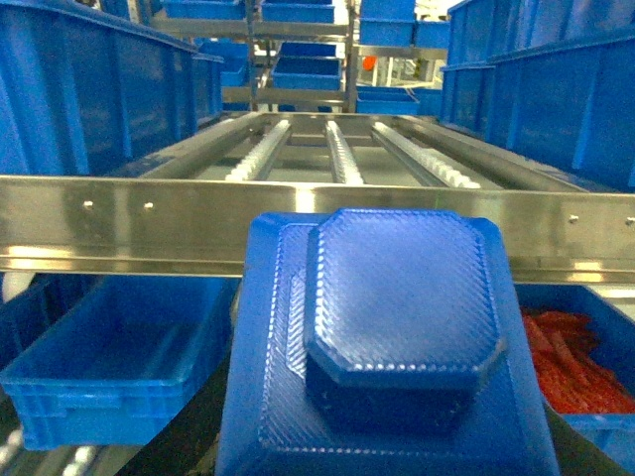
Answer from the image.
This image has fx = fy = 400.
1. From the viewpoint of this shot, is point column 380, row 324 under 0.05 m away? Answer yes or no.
no
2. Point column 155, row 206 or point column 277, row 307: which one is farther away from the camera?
point column 155, row 206
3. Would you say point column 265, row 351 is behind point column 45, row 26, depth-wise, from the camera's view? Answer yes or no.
no
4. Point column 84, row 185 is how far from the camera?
0.364 m
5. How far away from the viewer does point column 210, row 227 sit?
0.388 m
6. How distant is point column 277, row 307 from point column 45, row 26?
0.420 m
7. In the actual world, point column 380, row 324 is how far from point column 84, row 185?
0.386 m
